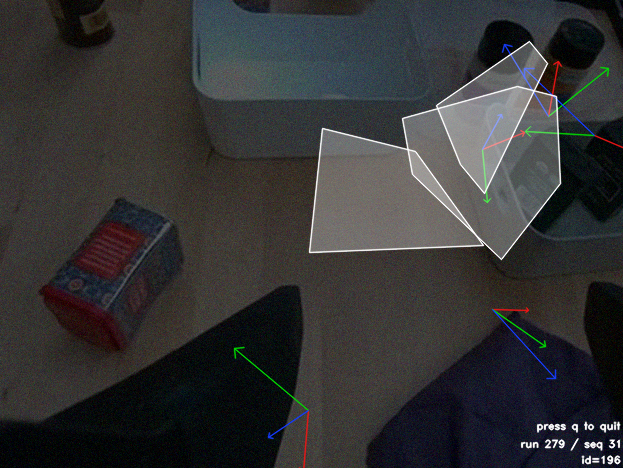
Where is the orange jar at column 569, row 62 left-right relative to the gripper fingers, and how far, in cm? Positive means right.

+15.6

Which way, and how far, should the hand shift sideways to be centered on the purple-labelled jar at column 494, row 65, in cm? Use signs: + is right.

+8.3

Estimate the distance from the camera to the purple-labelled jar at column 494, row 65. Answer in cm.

46.5

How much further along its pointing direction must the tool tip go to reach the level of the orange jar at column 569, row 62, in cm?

41.3

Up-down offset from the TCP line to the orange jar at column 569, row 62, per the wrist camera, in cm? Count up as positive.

+2.1

